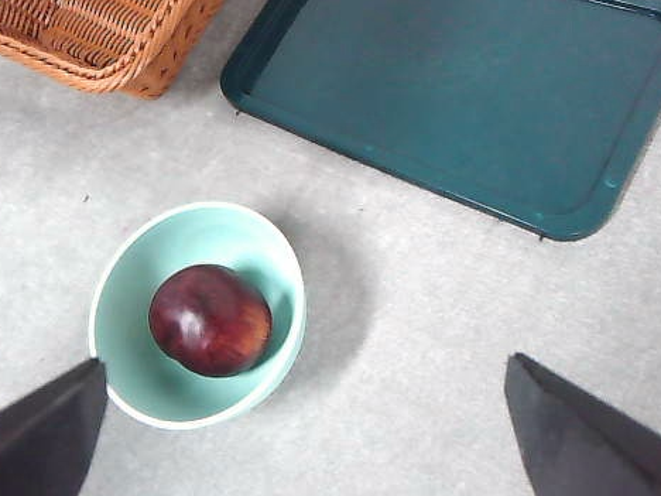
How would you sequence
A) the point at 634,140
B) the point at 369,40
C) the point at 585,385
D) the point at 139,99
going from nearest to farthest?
the point at 585,385 → the point at 634,140 → the point at 369,40 → the point at 139,99

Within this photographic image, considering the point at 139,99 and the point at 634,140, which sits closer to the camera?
the point at 634,140

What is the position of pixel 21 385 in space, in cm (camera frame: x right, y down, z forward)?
(-19.6, 8.7, 40.2)

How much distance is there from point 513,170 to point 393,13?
0.144 metres

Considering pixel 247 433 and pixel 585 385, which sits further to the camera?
pixel 247 433

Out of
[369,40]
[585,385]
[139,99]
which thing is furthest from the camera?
[139,99]

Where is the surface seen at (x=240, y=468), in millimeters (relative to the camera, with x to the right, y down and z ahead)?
(-49, 120, 352)

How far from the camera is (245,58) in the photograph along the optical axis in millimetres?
445

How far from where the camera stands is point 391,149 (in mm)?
392

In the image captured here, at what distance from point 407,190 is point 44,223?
25.5cm

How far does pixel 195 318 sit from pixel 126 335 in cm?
6.1

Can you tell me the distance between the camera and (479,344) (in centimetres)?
34.3

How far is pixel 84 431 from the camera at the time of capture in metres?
0.111

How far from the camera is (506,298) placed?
0.347 m

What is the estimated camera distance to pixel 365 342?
359mm

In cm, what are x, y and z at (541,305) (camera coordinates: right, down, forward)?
(11.1, 3.0, 34.2)

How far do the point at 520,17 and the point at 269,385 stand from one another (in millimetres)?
274

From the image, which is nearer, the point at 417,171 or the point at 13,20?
the point at 417,171

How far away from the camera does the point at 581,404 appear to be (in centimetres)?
10.1

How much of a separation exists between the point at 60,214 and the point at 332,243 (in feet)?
0.661

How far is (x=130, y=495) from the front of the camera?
36.1 centimetres

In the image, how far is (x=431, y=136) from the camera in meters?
0.389

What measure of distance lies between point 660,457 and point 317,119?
13.80 inches
